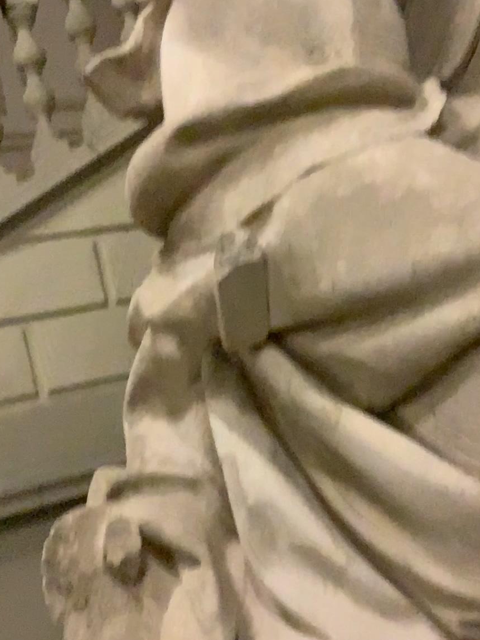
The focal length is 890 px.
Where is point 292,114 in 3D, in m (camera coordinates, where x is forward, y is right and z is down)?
(1.80, 0.11, -0.41)

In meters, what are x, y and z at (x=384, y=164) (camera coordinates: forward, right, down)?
(1.69, 0.27, -0.30)

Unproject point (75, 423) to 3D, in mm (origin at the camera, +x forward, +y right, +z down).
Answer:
(3420, -630, 397)

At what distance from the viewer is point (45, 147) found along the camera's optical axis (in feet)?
11.5

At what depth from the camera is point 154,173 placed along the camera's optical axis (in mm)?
1943

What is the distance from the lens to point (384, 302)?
1668 millimetres

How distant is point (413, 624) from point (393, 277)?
29.1 inches

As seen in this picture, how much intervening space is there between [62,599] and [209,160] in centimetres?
101

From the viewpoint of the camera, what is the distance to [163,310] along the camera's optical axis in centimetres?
187

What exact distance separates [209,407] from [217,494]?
8.5 inches

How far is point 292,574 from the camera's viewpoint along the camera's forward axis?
6.14ft

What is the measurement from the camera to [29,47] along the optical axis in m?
3.73

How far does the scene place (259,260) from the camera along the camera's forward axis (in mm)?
1702

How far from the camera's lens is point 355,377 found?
5.60 ft

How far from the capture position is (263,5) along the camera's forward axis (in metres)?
1.94
